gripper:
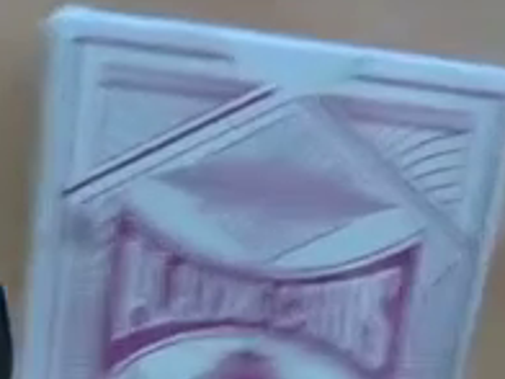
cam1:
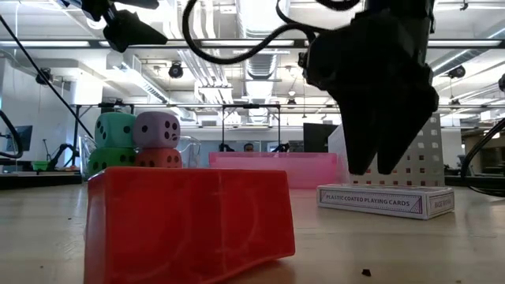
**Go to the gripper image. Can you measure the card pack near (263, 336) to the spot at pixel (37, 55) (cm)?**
5.8 cm

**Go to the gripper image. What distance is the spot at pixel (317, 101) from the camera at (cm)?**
11.5 cm

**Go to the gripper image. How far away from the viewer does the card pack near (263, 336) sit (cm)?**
12.1 cm

